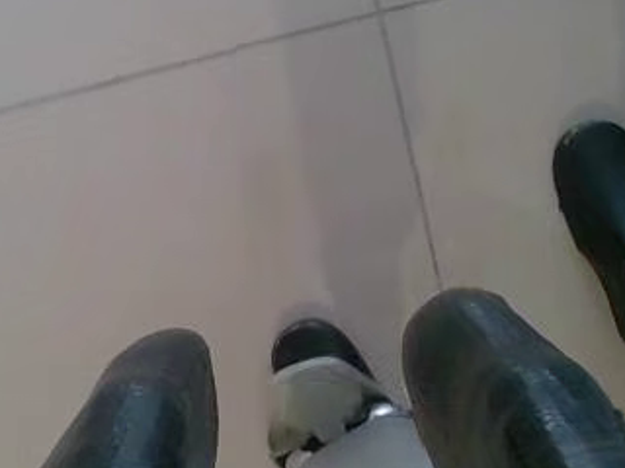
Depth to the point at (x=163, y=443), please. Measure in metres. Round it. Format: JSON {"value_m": 0.07}
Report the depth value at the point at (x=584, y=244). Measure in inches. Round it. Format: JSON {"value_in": 27}
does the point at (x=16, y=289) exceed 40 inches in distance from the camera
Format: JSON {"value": false}
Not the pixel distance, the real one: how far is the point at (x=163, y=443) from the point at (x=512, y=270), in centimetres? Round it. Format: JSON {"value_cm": 63}
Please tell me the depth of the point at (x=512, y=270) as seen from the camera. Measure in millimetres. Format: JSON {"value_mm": 676}
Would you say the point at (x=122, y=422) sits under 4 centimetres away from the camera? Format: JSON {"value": false}
